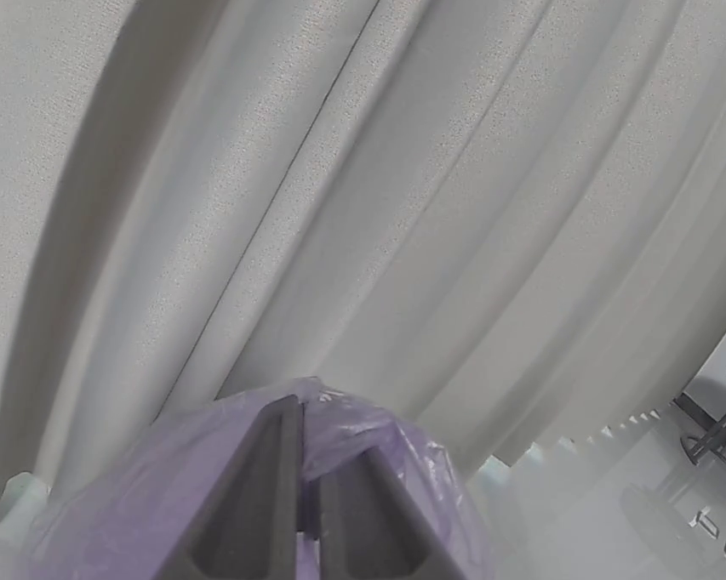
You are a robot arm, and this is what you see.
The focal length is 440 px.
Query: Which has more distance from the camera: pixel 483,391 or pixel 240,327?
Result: pixel 483,391
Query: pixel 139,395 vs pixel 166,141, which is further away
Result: pixel 139,395
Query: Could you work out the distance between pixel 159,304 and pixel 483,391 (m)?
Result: 0.497
